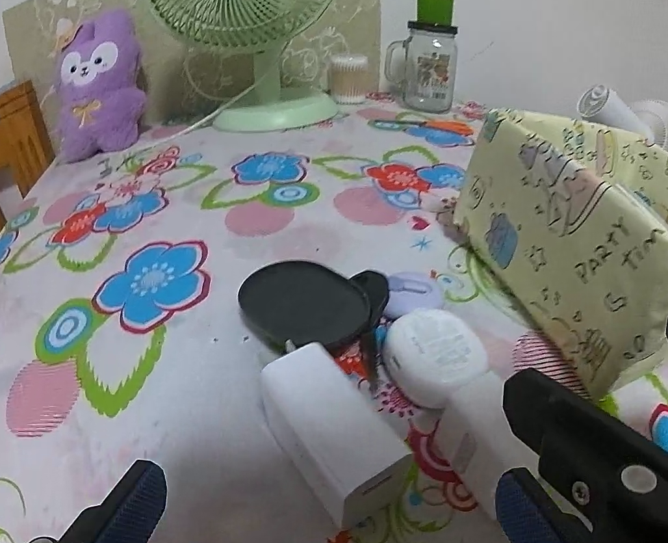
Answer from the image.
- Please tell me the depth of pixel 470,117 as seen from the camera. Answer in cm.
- 55.8 cm
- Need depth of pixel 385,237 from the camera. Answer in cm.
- 28.0 cm
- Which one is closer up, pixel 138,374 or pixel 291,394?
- pixel 291,394
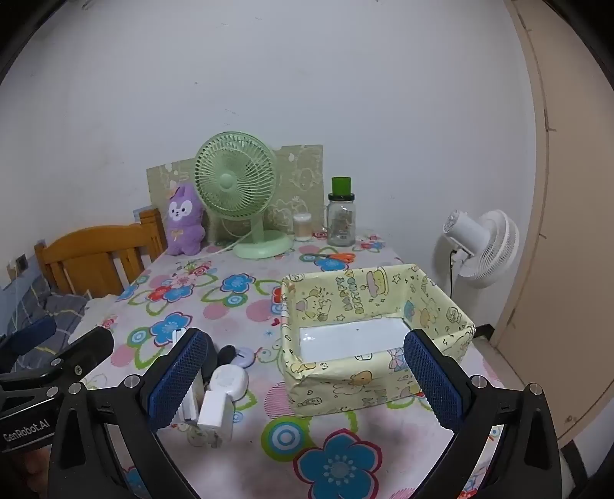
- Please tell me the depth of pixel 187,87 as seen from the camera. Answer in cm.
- 52.6 cm
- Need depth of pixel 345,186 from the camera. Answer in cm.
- 58.2 cm
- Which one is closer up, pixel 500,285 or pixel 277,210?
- pixel 277,210
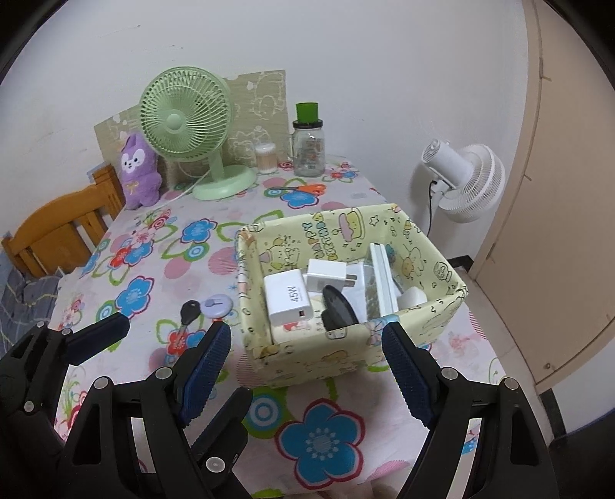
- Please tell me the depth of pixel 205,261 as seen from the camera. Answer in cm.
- 36.2 cm
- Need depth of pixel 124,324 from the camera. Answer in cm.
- 12.0 cm
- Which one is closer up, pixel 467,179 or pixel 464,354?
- pixel 464,354
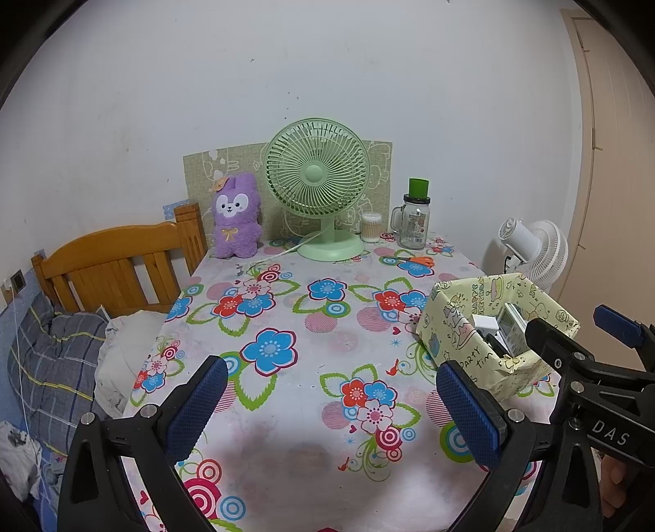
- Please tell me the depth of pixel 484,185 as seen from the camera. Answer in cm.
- 71.6 cm
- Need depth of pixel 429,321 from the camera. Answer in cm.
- 32.0 cm
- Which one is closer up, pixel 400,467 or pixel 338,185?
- pixel 400,467
